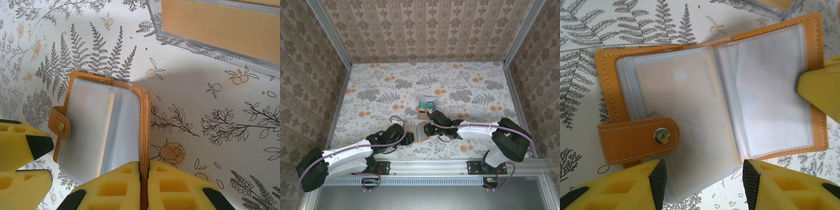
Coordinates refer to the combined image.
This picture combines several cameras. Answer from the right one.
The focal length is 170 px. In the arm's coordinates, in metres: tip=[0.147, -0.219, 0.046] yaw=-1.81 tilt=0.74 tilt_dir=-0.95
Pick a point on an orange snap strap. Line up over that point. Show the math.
Orange snap strap: at (636, 140)
Going straight down, the gripper lands at: (687, 159)
Error right in the image ≈ -0.034 m
Error up in the image ≈ 0.015 m
Image right, in the arm's axes = (cos(yaw), sin(yaw)) = (cos(-1.81), sin(-1.81)) = (-0.237, -0.972)
Image up, in the arm's axes = (-sin(yaw), cos(yaw)) = (0.972, -0.237)
Move = error right × image right + error up × image up = -0.034 × (-0.237, -0.972) + 0.015 × (0.972, -0.237) = (0.023, 0.029) m
New position = tip + move = (0.147, -0.219) + (0.023, 0.029) = (0.170, -0.190) m
Length of the move = √(0.023² + 0.029²) = 0.037 m
Lined up before the move (within 0.02 m)? 0.037 ≥ 0.02, so no
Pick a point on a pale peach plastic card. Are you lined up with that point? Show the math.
Pale peach plastic card: at (678, 96)
Going straight down, the gripper lands at: (687, 159)
Error right in the image ≈ -0.007 m
Error up in the image ≈ 0.042 m
Image right, in the arm's axes = (cos(yaw), sin(yaw)) = (cos(-1.81), sin(-1.81)) = (-0.237, -0.972)
Image up, in the arm's axes = (-sin(yaw), cos(yaw)) = (0.972, -0.237)
Move = error right × image right + error up × image up = -0.007 × (-0.237, -0.972) + 0.042 × (0.972, -0.237) = (0.042, -0.003) m
New position = tip + move = (0.147, -0.219) + (0.042, -0.003) = (0.189, -0.222) m
Length of the move = √(0.042² + (-0.003)²) = 0.042 m
Lined up (within 0.02 m)? 0.042 ≥ 0.02, so no
